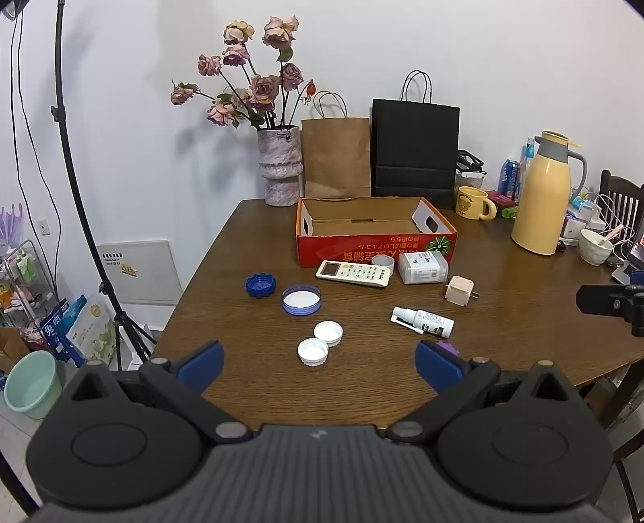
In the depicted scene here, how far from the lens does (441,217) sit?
25.25 inches

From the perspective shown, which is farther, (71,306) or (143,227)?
(71,306)

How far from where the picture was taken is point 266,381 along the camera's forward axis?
370 mm

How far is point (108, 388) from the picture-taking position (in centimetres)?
6.4

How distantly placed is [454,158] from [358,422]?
2.588 ft

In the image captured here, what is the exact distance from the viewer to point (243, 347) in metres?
0.422

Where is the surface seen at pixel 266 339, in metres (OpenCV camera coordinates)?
(-0.081, 0.106, 0.435)

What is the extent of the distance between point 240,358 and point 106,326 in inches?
52.58

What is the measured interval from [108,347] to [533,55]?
227.8cm

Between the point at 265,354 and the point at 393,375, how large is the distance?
0.180 metres

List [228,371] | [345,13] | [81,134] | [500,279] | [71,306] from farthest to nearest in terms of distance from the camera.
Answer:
1. [71,306]
2. [81,134]
3. [345,13]
4. [500,279]
5. [228,371]

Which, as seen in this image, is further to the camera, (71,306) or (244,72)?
(71,306)

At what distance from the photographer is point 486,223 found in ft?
2.595

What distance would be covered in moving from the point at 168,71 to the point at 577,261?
1.380 metres

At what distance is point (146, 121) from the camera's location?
2.745 ft

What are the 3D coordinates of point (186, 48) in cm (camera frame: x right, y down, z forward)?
(-43.6, -71.4, 70.9)

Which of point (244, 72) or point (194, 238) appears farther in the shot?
point (194, 238)

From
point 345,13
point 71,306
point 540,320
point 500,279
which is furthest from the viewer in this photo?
point 71,306

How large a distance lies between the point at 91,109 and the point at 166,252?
689mm

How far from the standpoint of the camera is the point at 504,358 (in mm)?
376

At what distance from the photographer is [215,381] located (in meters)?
0.367

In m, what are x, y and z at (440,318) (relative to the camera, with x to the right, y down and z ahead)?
(0.180, 0.075, 0.420)

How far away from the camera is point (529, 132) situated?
825mm
